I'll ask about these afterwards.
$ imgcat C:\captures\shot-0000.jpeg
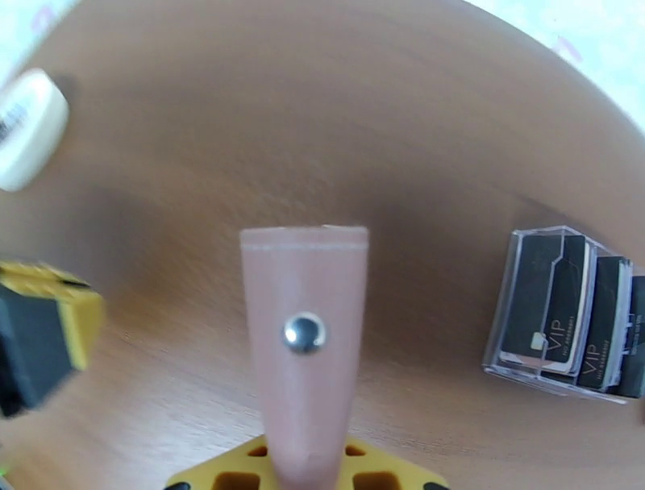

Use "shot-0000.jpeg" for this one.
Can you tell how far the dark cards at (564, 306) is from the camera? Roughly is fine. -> 17 centimetres
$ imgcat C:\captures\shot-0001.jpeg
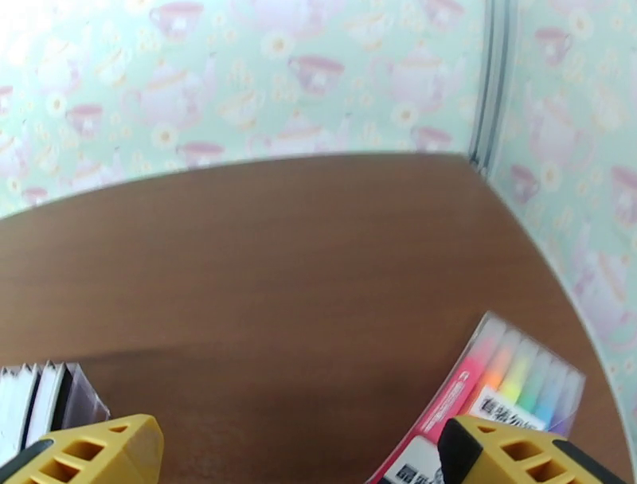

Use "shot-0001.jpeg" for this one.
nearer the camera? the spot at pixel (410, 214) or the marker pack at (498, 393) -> the marker pack at (498, 393)
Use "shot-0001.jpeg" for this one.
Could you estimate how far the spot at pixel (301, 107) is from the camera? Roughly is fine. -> 39 centimetres
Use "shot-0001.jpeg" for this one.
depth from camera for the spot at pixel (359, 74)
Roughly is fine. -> 36 centimetres
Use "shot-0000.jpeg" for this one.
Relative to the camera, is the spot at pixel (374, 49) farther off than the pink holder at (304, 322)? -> yes
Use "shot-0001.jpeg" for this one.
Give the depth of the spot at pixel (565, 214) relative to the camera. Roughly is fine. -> 29 centimetres
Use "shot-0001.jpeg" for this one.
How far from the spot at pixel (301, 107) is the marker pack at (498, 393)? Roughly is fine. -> 37 centimetres
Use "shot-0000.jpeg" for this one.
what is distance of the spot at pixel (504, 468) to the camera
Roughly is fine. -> 19 centimetres
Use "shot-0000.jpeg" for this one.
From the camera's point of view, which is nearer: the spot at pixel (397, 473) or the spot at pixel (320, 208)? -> the spot at pixel (397, 473)
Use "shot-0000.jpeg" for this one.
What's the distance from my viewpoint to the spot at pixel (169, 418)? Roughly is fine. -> 19 centimetres
